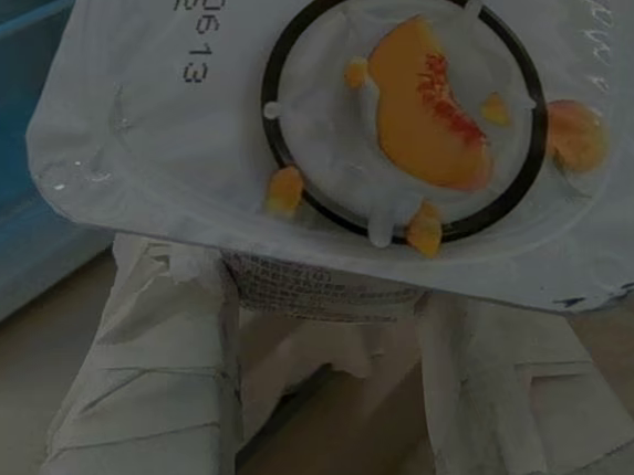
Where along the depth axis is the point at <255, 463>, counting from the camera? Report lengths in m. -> 1.024
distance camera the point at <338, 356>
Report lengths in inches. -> 40.9
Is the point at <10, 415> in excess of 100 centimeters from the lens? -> nope
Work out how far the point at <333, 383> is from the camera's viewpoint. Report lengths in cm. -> 112.6
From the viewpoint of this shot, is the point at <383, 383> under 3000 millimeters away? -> yep
